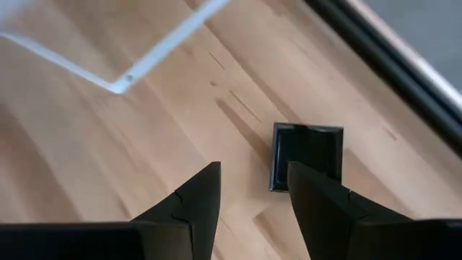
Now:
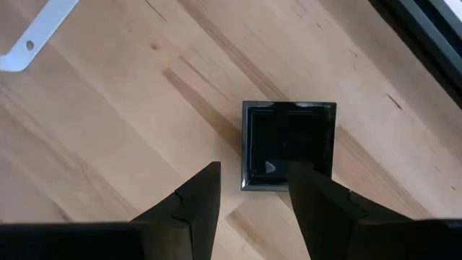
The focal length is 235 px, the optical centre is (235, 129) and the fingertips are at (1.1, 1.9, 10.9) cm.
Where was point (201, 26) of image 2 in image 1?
[247, 73]
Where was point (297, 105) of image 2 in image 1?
[315, 129]
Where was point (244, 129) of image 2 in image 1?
[273, 145]
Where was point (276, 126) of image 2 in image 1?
[299, 143]
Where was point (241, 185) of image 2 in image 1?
[268, 191]
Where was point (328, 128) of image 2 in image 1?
[337, 147]
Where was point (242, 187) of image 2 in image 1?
[269, 192]
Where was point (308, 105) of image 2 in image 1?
[323, 131]
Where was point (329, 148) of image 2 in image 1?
[338, 163]
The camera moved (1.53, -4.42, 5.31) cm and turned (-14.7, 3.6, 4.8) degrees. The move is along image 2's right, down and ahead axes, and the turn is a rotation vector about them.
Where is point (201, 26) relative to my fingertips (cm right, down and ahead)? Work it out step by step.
Same point in image 1: (247, 73)
Lens distortion: small
Without the rotation = (247, 73) rotated by (14.7, -3.6, -4.8) degrees = (225, 3)
Parallax in x = 225 - 201 = 24 px
Pixels from centre = 225 - 235 = -10 px
Depth = (focal length × move right - pixels from centre × move ahead) / parallax = (235 × 1.53 - (-10) × 5.31) / 24 = (359.55 - (-53.1)) / 24 = 412.65 / 24 = 17.2 cm
Right of the camera = (x - centre x) × depth / focal length = (201 - 235) × 17.2 / 235 = -2.5 cm
Down from the camera = (y - centre y) × depth / focal length = (26 - 129) × 17.2 / 235 = -7.5 cm
Offset = (right, down, depth) - fingertips = (-2.5, -7.5, 17.2) - (1.1, 1.9, 10.9) = (-3.6, -9.4, 6.3) cm
Between the fingers? no
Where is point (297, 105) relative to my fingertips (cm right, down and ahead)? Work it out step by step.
Same point in image 1: (315, 129)
Lens distortion: small
Without the rotation = (315, 129) rotated by (14.7, -3.6, -4.8) degrees = (299, 62)
Parallax in y = 62 - 105 = -43 px
Pixels from centre = 62 - 129 = -67 px
Depth = (focal length × move down - pixels from centre × move ahead) / parallax = (235 × (-4.42) - (-67) × 5.31) / (-43) = (-1038.7 - (-355.77)) / (-43) = -682.93 / (-43) = 15.9 cm
Right of the camera = (x - centre x) × depth / focal length = (297 - 235) × 15.9 / 235 = 4.2 cm
Down from the camera = (y - centre y) × depth / focal length = (105 - 129) × 15.9 / 235 = -1.6 cm
Offset = (right, down, depth) - fingertips = (4.2, -1.6, 15.9) - (1.1, 1.9, 10.9) = (3.1, -3.5, 5.0) cm
Between the fingers? no
